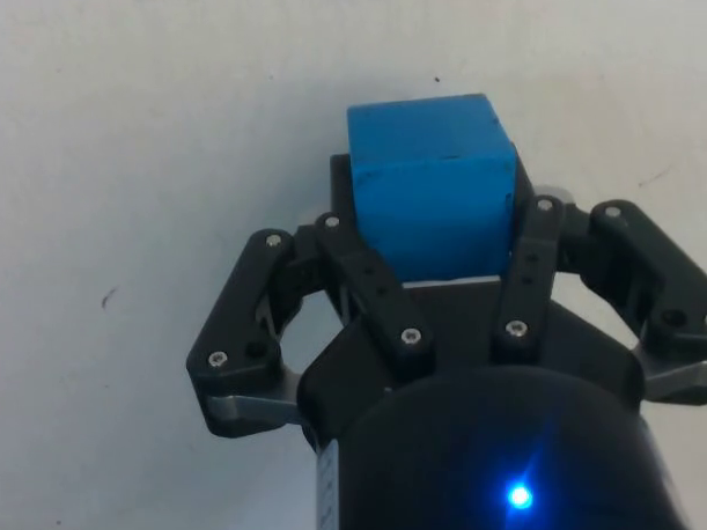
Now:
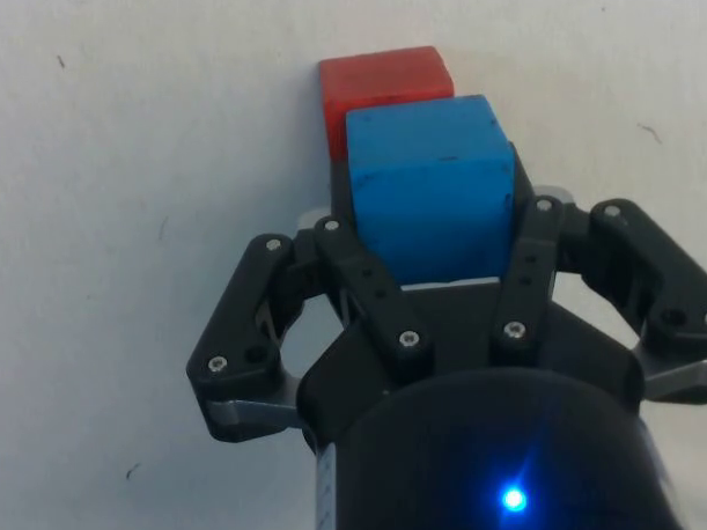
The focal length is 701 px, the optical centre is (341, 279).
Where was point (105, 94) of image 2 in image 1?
out of view
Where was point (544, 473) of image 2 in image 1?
on the gripper
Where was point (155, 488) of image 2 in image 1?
[133, 321]
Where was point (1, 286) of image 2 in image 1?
out of view
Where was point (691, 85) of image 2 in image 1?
out of view
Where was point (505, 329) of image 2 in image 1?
moved
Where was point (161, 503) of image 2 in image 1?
[139, 341]
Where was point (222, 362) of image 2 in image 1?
moved
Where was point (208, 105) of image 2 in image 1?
out of view
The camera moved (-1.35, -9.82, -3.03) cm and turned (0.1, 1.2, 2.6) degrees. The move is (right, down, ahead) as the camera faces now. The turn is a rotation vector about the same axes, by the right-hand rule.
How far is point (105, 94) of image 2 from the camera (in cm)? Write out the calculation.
Match in image 1: out of view, so can't triangulate
Depth ≈ 29.8 cm
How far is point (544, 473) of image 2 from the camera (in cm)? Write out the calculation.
Match in image 1: it moves with the camera, so can't triangulate
Depth ≈ 10.6 cm
